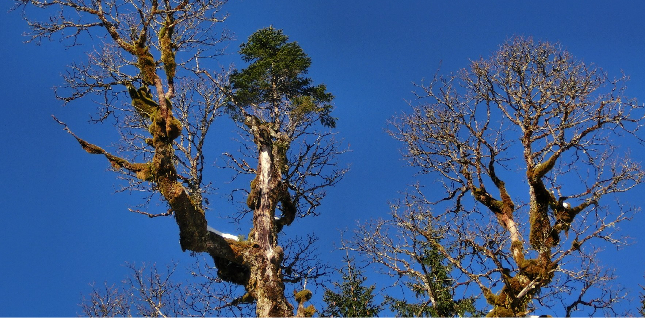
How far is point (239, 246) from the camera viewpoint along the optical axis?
544 inches

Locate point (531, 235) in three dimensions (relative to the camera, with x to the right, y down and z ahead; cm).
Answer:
(503, 182, 1368)

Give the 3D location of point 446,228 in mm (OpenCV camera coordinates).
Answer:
(2961, 1649, 13577)

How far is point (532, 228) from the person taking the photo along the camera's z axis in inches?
541

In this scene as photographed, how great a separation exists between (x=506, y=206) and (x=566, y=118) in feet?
8.66

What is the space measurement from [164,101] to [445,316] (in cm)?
869

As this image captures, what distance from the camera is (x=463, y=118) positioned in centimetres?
1557

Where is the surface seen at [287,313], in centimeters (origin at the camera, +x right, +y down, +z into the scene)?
(-81, 355, 1312)

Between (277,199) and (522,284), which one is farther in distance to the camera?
(277,199)

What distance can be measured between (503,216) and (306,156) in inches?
235

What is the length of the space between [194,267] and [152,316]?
171cm

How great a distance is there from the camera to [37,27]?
46.0ft

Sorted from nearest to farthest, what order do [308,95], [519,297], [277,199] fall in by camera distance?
[519,297], [277,199], [308,95]

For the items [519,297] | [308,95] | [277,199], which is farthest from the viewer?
[308,95]

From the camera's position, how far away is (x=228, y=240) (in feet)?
44.8

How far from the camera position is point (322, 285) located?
16.4 metres

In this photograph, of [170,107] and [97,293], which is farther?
[97,293]

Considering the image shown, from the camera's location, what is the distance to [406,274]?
13.8m

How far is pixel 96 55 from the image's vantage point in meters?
15.6

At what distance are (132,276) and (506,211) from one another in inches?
421

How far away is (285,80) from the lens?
18.4 m

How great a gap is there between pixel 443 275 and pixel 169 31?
32.7 feet
